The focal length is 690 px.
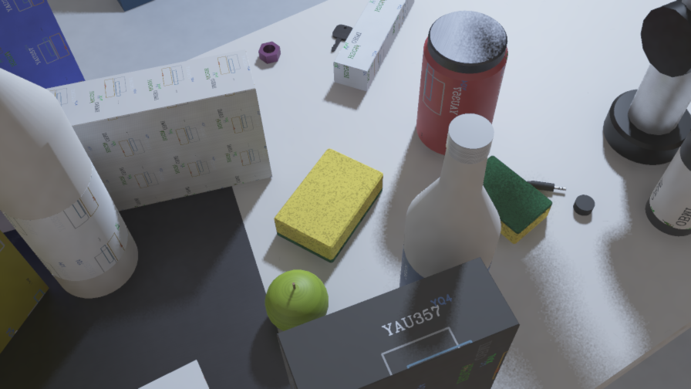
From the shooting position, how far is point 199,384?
67.1 centimetres

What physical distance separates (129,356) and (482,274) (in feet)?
1.270

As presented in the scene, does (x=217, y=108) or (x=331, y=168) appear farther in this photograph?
(x=331, y=168)

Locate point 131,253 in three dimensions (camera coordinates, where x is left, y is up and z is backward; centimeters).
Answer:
(22.7, -6.3, -73.1)

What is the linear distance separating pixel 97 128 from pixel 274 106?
0.838 feet

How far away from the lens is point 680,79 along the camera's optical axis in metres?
0.716

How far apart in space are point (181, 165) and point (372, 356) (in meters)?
0.381

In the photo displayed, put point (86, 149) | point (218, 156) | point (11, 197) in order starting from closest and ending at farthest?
point (11, 197) → point (86, 149) → point (218, 156)

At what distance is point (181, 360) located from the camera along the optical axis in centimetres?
68.5

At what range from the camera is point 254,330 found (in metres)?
0.701

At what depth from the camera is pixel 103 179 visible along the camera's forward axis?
2.415 feet

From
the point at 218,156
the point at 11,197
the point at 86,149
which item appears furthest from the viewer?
the point at 218,156

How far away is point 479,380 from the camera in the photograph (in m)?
0.537

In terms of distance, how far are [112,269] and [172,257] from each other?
6.9 cm

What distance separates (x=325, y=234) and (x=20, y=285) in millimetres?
309

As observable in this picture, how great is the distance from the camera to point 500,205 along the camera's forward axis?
748mm

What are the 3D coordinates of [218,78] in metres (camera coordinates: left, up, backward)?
(0.128, 0.117, -0.693)

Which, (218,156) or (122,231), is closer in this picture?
(122,231)

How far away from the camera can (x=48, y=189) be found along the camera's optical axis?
1.888ft

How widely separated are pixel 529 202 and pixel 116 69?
1.762m

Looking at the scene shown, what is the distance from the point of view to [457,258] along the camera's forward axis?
0.528 metres

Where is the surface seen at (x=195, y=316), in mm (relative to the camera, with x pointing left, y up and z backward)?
(155, -126, -712)
